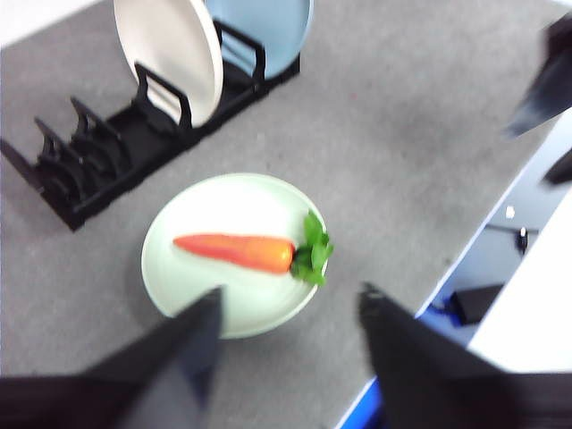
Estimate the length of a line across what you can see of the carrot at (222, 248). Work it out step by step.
Real span ≈ 13.8 cm
Opposite edges: (174, 243), (292, 257)
Span in pixels = sqrt((292 - 174)^2 + (257 - 243)^2) = 119 px
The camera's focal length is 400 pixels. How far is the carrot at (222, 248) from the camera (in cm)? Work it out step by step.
Distance = focal length * real span / span in pixels = 400 * 13.8 / 119 = 46.4 cm
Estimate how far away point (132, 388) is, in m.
0.071
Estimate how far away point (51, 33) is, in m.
0.747
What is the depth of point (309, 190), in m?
0.525
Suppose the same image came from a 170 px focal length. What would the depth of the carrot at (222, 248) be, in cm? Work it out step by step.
Distance = focal length * real span / span in pixels = 170 * 13.8 / 119 = 19.7 cm
